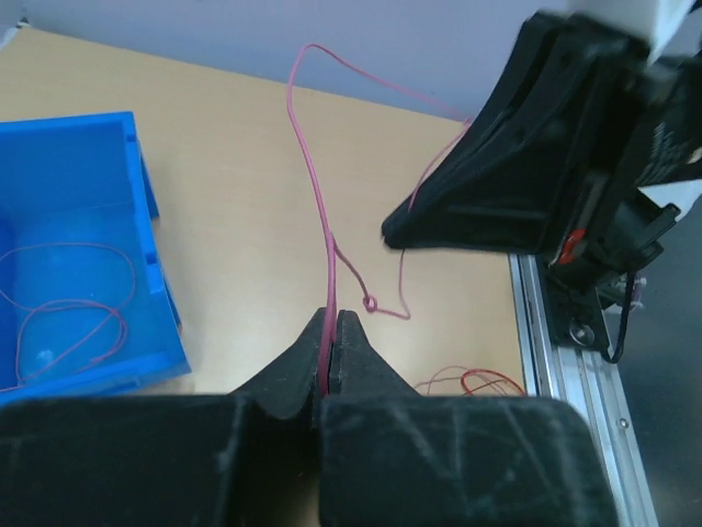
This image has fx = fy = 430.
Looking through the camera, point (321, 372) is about 3.5 in away.
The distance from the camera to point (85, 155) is 16.2 in.
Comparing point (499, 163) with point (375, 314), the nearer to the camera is point (499, 163).
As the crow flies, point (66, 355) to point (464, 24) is 24.0 in.
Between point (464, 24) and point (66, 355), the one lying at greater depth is point (464, 24).
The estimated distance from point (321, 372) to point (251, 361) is 13.5 in.
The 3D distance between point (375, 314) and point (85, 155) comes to 13.0 in.
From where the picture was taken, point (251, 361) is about 16.3 in away.
